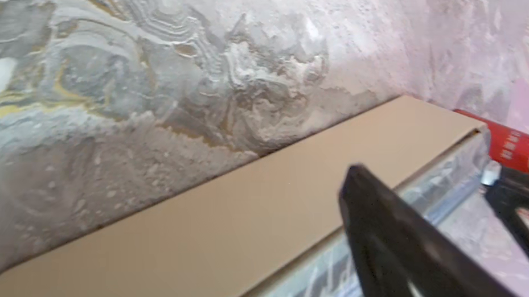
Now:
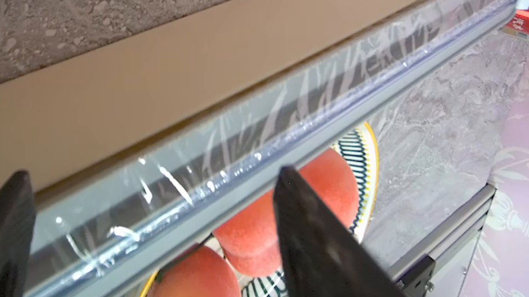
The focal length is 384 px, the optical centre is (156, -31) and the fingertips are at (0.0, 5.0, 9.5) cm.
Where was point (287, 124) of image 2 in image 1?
out of view
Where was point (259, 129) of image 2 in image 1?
out of view
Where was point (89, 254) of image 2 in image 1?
out of view
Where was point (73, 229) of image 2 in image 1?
out of view
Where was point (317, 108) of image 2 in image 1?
[339, 284]
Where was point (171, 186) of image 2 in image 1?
out of view
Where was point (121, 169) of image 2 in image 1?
out of view
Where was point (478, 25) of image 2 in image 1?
[455, 198]
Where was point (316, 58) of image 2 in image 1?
[334, 237]
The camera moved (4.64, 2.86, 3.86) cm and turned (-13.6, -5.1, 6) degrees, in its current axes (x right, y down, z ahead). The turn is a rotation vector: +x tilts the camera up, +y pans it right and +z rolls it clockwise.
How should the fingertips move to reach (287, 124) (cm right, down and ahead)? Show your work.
Same point in image 1: out of view, so can't triangulate
Estimated depth ≈ 14.4 cm
Right of the camera ≈ 4.9 cm
Down from the camera ≈ 5.4 cm
From the fingertips = (right, down, depth) − fingertips = (4.9, 5.4, 14.4) − (0.0, 5.0, 9.5) = (4.9, 0.4, 4.9) cm
Would the fingertips close on that exact spot? no
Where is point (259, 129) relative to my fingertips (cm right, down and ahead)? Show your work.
Same point in image 1: out of view, so can't triangulate
Estimated depth ≈ 13.7 cm
Right of the camera ≈ 3.7 cm
Down from the camera ≈ 5.4 cm
From the fingertips = (right, down, depth) − fingertips = (3.7, 5.4, 13.7) − (0.0, 5.0, 9.5) = (3.7, 0.4, 4.2) cm
Would the fingertips close on that exact spot? no
